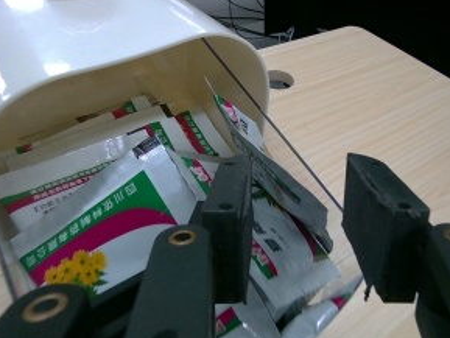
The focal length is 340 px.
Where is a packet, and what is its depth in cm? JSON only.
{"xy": [86, 246], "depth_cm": 12.1}
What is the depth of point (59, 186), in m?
0.148
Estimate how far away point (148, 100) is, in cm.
20.5
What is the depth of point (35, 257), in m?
0.124
